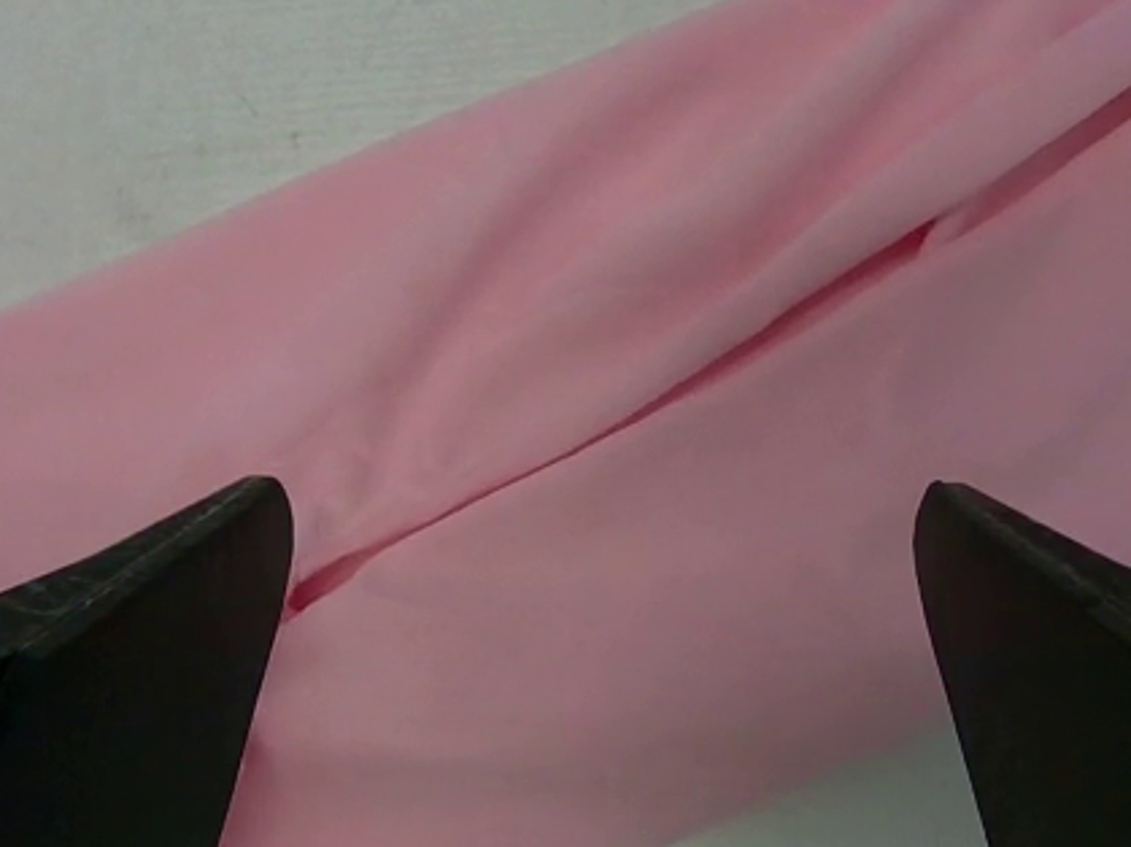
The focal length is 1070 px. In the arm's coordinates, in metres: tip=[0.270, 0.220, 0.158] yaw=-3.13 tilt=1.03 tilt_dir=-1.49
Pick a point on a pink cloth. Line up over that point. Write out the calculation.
Pink cloth: pixel (1059, 198)
Where the gripper would land: (652, 508)
Error right in the picture: about 0.116 m
Error up in the picture: about 0.087 m
Picture right, in the arm's axes = (cos(yaw), sin(yaw)) = (cos(-3.13), sin(-3.13)) = (-1.000, -0.012)
Picture up, in the arm's axes = (-sin(yaw), cos(yaw)) = (0.012, -1.000)
Move = error right * picture right + error up * picture up = 0.116 * (-1.000, -0.012) + 0.087 * (0.012, -1.000) = (-0.115, -0.088) m
Target = tip + move = (0.270, 0.220) + (-0.115, -0.088) = (0.155, 0.132) m
Length of the move = sqrt((-0.115)^2 + (-0.088)^2) = 0.145 m
Lined up before the move (within 0.02 m)? 0.145 >= 0.02, so no
